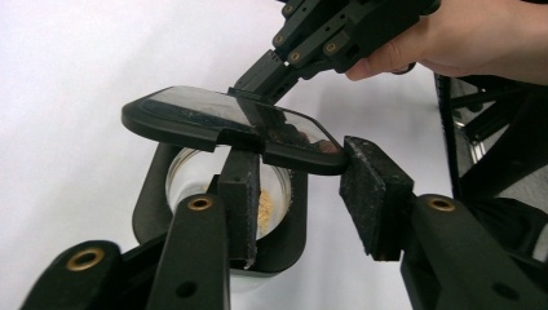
What is the distance between the camera and the spot at [509, 44] (centimeters)? Just the number.
18.1

What is the distance between the camera and the spot at [361, 88] (centimeters)? Just the number.
30.8

What is the distance between the camera and the spot at [290, 275] (centimeters)? Just the number.
19.4

What is the distance between the camera and the spot at [75, 34] (centimeters)? Just the number.
26.0

What is the distance between the camera and the spot at [502, 122] (centimeters)? Just the number.
119.9

What is the distance between the camera and the spot at [27, 53] (centimeters)? Just the number.
23.8

